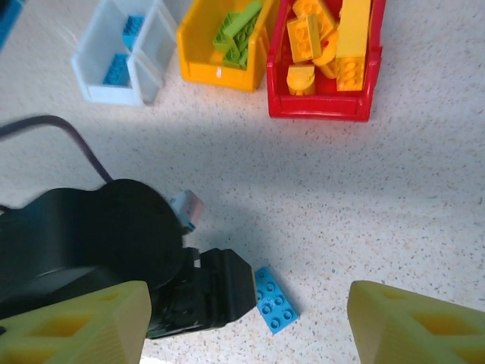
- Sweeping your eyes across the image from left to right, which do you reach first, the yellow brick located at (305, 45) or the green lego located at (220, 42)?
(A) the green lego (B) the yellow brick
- A
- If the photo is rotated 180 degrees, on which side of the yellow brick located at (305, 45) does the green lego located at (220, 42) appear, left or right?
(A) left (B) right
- B
